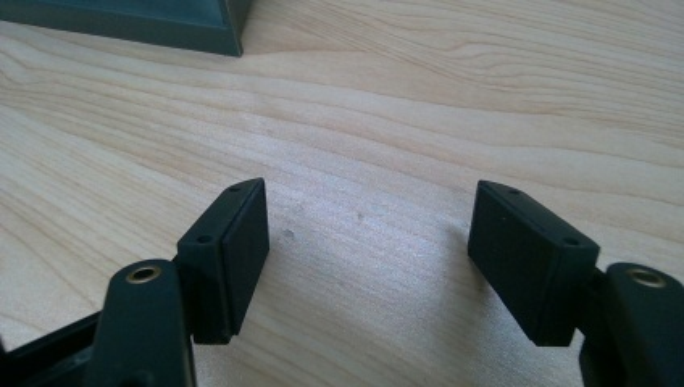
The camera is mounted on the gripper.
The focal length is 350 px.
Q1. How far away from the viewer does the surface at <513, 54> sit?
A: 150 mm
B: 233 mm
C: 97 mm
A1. A: 150 mm

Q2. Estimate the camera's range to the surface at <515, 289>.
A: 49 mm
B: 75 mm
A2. B: 75 mm

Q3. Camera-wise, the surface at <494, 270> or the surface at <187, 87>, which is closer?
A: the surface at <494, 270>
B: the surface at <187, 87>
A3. A: the surface at <494, 270>

